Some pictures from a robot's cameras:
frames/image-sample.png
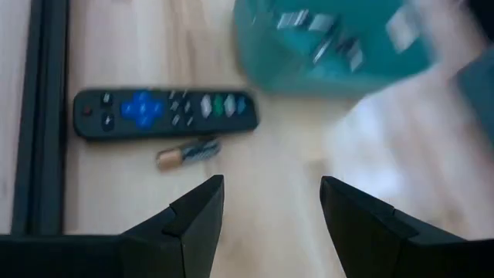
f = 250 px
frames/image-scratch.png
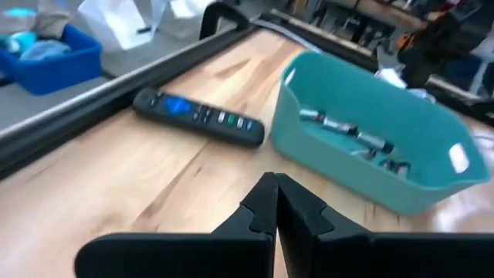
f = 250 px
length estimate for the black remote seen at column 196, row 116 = 0.137 m
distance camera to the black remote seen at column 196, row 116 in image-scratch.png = 0.256 m
